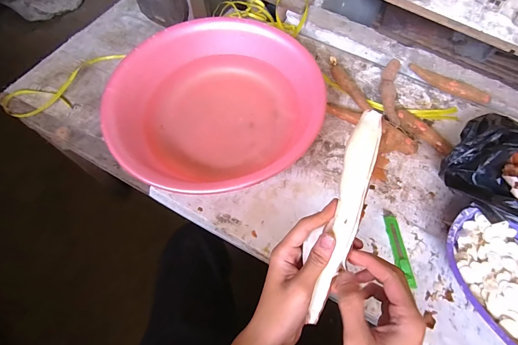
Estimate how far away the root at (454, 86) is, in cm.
75.3
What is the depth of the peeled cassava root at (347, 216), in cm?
32.0
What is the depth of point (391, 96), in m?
0.71
